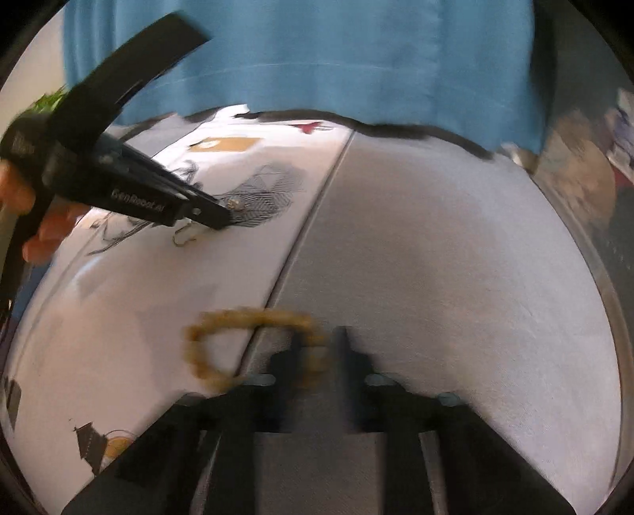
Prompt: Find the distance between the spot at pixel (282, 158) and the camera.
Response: 27.4 cm

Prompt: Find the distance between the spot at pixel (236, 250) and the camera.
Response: 17.2 cm

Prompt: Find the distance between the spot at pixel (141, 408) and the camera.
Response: 9.3 cm

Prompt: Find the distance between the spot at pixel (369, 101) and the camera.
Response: 28.4 cm

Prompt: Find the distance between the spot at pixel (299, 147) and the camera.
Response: 29.6 cm

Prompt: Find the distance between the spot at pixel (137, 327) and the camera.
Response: 12.6 cm

